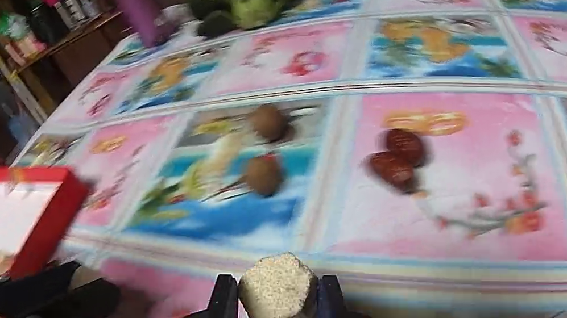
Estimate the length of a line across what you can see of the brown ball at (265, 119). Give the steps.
Actual span: about 2.5 cm
Endpoints: (255, 109), (283, 136)
Apparent span = sqrt((283 - 255)^2 + (136 - 109)^2) = 39 px
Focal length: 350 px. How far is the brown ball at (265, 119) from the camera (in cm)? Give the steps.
Distance from the camera = focal length * actual span / apparent span = 350 * 2.5 / 39 = 22.4 cm
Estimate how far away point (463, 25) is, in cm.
25.9
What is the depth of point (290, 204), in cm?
18.7
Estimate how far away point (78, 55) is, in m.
1.353
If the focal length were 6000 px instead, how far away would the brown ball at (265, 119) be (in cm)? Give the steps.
Distance from the camera = focal length * actual span / apparent span = 6000 * 2.5 / 39 = 384.6 cm
